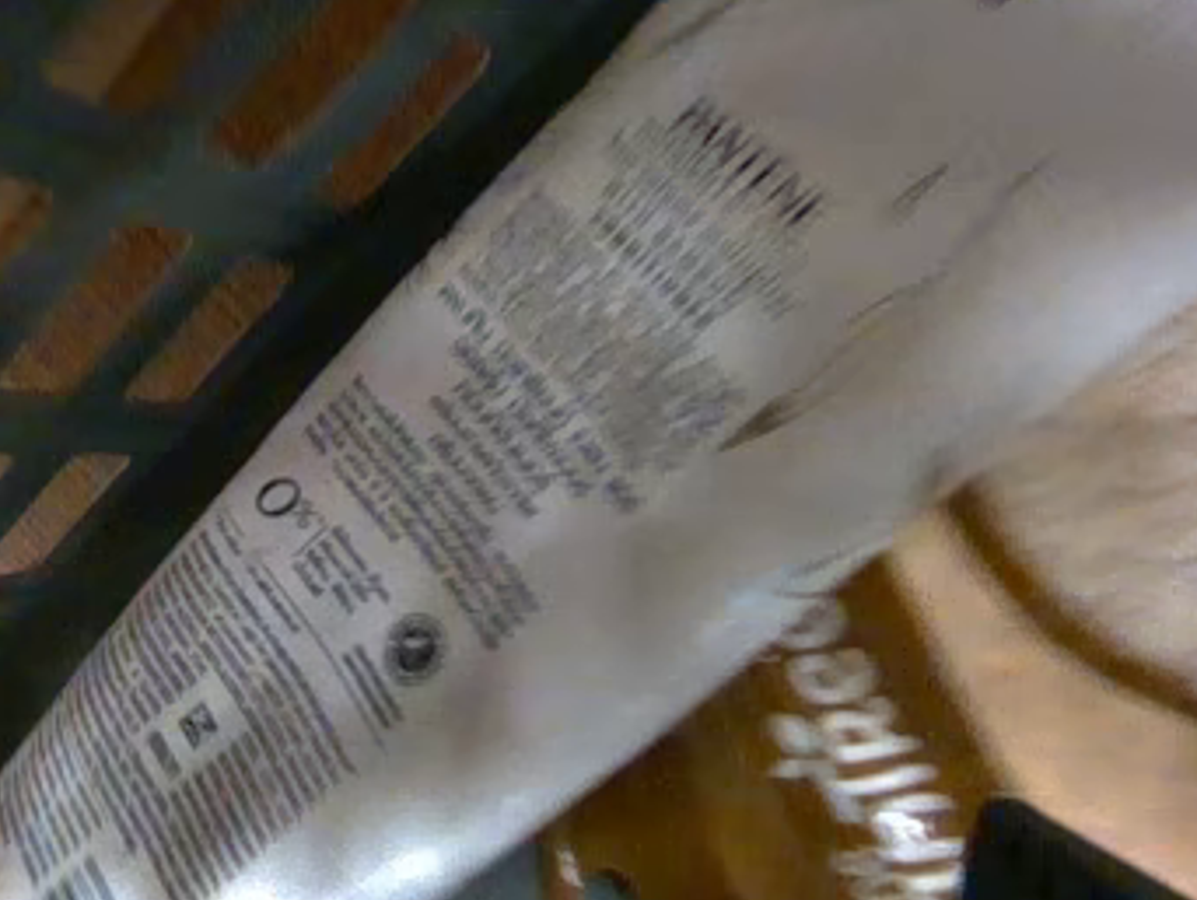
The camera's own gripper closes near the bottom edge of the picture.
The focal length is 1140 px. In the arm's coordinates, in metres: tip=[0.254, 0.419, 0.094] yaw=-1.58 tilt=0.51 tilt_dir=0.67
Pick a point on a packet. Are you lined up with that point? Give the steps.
Packet: at (953, 127)
Spot straight below the gripper: (522, 774)
Offset right in the picture ≈ 0.039 m
Offset up in the picture ≈ 0.065 m
Picture right, in the arm's axes = (cos(yaw), sin(yaw)) = (cos(-1.58), sin(-1.58)) = (-0.009, -1.000)
Picture up, in the arm's axes = (-sin(yaw), cos(yaw)) = (1.000, -0.009)
Move = offset right * picture right + offset up * picture up = 0.039 * (-0.009, -1.000) + 0.065 * (1.000, -0.009) = (0.065, -0.040) m
Goal = tip + move = (0.254, 0.419) + (0.065, -0.040) = (0.319, 0.379) m
Distance to move = sqrt(0.065^2 + (-0.040)^2) = 0.076 m
Lined up (within 0.02 m)? 0.076 >= 0.02, so no
